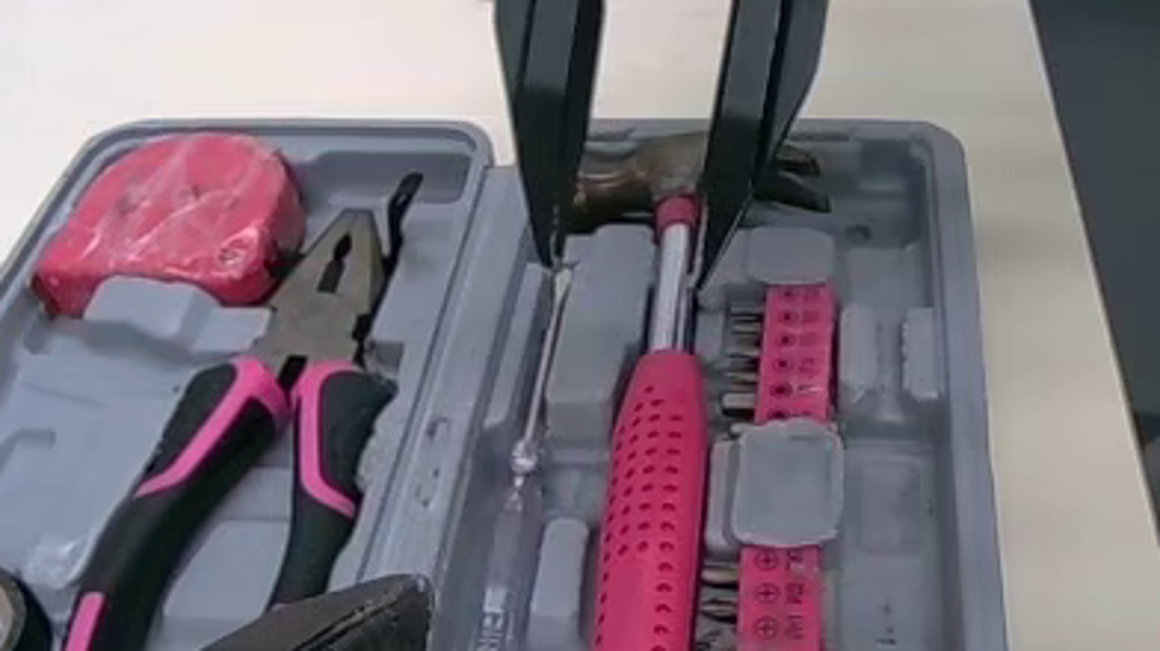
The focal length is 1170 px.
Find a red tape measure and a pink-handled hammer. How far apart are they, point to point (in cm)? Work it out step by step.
Red tape measure: at (161, 214), depth ≈ 31.1 cm
Pink-handled hammer: at (649, 528), depth ≈ 24.3 cm
Gap in the image plane ≈ 16.0 cm
Depth gap = 31.1 - 24.3 = 6.8 cm
Straight-line distance = √(gap in the image plane² + depth gap²) = √(16.0² + 6.8²) = 17.4 cm
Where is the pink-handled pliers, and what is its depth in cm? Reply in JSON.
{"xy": [179, 498], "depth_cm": 25.8}
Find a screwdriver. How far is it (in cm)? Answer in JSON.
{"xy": [513, 540], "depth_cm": 25.2}
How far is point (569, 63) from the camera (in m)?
0.199
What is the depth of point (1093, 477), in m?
0.271
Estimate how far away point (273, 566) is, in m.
0.250
